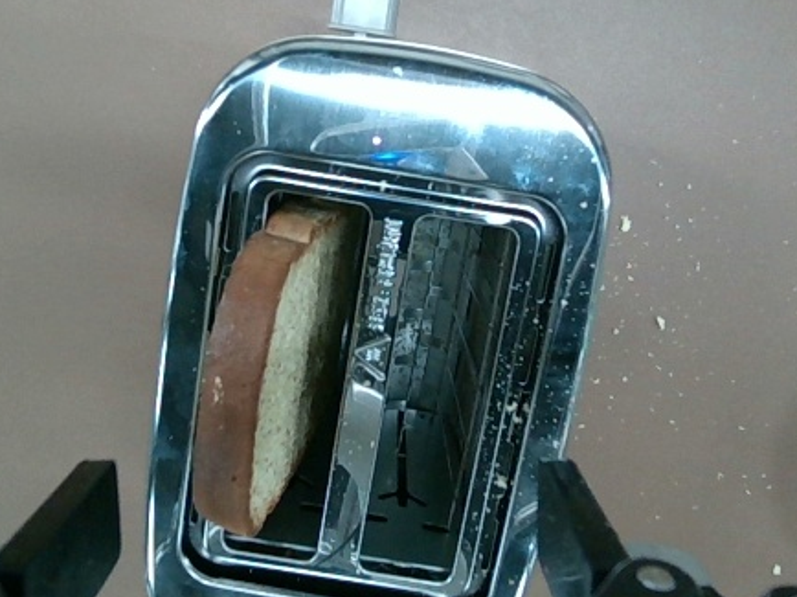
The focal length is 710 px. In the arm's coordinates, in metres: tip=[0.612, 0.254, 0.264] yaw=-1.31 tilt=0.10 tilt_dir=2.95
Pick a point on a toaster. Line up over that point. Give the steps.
Toaster: pixel (381, 364)
Spot straight below the gripper: (356, 339)
Gap right in the picture ≈ 0.009 m
Gap up in the picture ≈ -0.010 m
Picture right, in the arm's axes = (cos(yaw), sin(yaw)) = (cos(-1.31), sin(-1.31)) = (0.258, -0.966)
Picture up, in the arm's axes = (-sin(yaw), cos(yaw)) = (0.966, 0.258)
Move = gap right × picture right + gap up × picture up = 0.009 × (0.258, -0.966) + (-0.010) × (0.966, 0.258) = (-0.007, -0.011) m
Target = tip + move = (0.612, 0.254) + (-0.007, -0.011) = (0.605, 0.243) m
Distance to move = √((-0.007)² + (-0.011)²) = 0.013 m
Lined up to begin with (within 0.02 m)? 0.013 < 0.02, so yes
